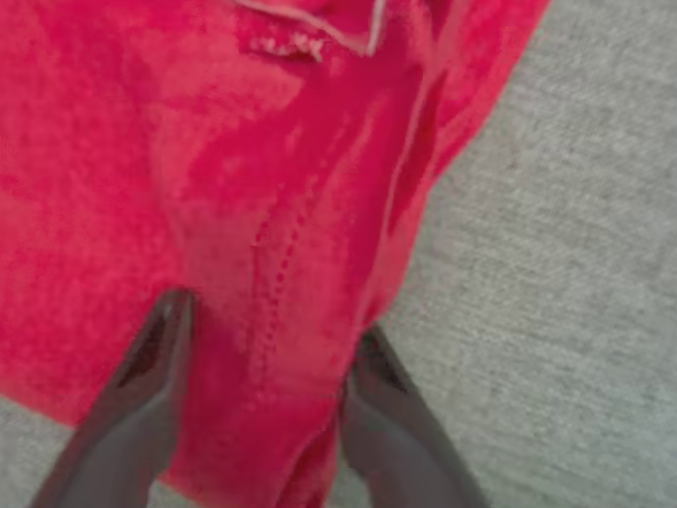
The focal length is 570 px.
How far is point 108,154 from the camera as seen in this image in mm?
97

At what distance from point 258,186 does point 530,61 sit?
0.049m

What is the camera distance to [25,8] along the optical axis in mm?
95

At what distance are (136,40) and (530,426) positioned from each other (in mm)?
94

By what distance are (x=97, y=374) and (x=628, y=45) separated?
0.106m

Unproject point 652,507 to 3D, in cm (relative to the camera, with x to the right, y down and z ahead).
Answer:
(5.1, 4.2, 10.2)

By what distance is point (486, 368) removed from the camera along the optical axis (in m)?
0.100

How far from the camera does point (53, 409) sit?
0.333 ft

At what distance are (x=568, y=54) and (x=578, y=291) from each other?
0.038 meters

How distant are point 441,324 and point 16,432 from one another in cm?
8.3

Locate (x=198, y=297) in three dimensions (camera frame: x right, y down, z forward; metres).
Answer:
(-0.024, 0.007, 0.096)

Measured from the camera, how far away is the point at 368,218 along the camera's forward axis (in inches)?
3.44

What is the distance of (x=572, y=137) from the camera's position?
9.8cm

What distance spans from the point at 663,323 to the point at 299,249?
0.196 feet

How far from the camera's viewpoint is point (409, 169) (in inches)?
3.54

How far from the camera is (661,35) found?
9.8 cm

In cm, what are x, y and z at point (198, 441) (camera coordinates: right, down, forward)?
(-2.5, 3.4, 9.9)

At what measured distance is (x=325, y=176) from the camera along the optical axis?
3.40 inches
